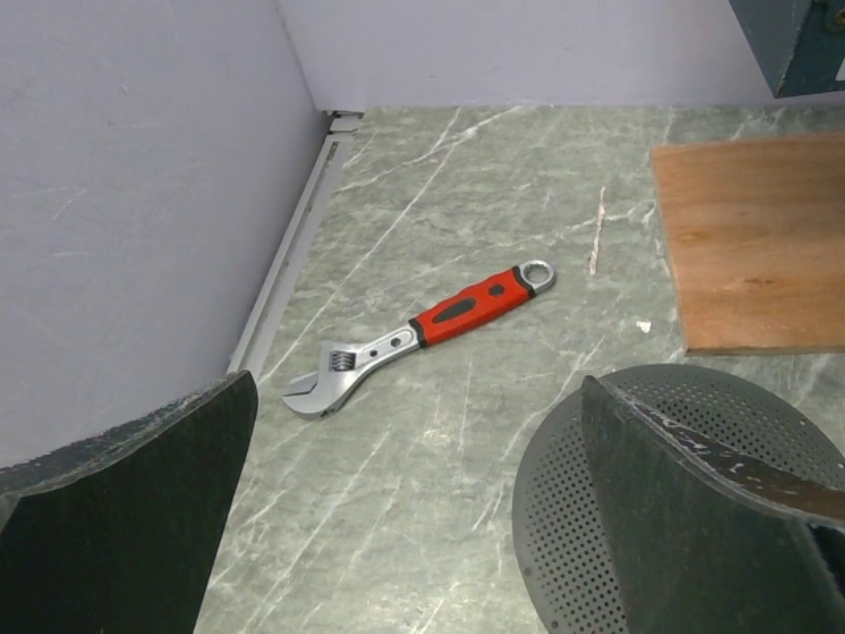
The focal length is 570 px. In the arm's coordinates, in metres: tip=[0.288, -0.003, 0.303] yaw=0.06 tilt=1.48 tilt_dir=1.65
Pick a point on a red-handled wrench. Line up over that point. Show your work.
Red-handled wrench: pixel (317, 392)
Spot straight below the gripper: (491, 579)
Offset right in the picture ≈ -0.138 m
Offset up in the picture ≈ 0.144 m
Picture right, in the arm's axes = (cos(yaw), sin(yaw)) = (cos(0.06), sin(0.06)) = (0.998, 0.060)
Picture up, in the arm's axes = (-sin(yaw), cos(yaw)) = (-0.060, 0.998)
Move = offset right × picture right + offset up × picture up = -0.138 × (0.998, 0.060) + 0.144 × (-0.060, 0.998) = (-0.146, 0.135) m
Target = tip + move = (0.288, -0.003) + (-0.146, 0.135) = (0.142, 0.132) m
Distance to move = √((-0.146)² + 0.135²) = 0.199 m
Lined up to begin with (within 0.02 m)? 0.199 ≥ 0.02, so no
